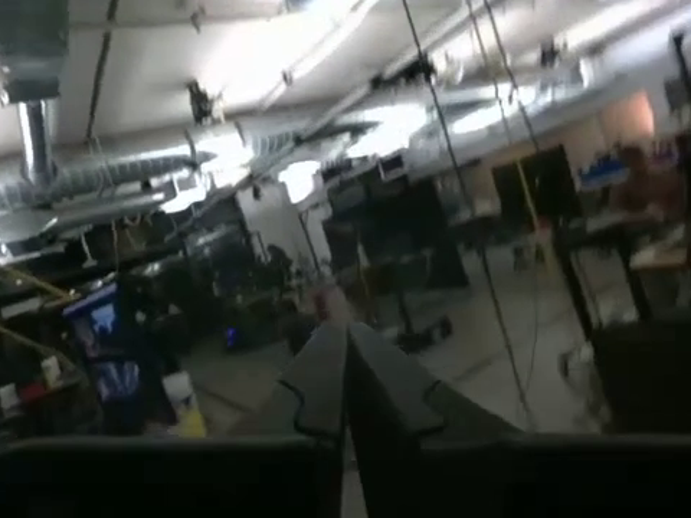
what depth is point [649, 351] at
Use m. Format: JSON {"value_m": 2.34}
I want to know how far point [114, 173] is from point [377, 310]. Use m. Format: JSON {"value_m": 2.98}
I want to know how far point [570, 216] is from the camera. Use m. Format: JSON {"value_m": 2.93}
is the camera less than 6.1 metres away from point [624, 36]
Format: JSON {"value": true}
Work out how far point [114, 173] is from the camera's viewpoint. Use m. Format: JSON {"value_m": 4.34}
How far from the camera would you say point [318, 161] is? Use m. Format: JSON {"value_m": 5.03}
how far away is point [377, 310] from the camera in this shot
Use m. Format: JSON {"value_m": 4.98}
Between point [649, 351] and point [212, 344], how far is it? Use m. Format: JSON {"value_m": 4.03}
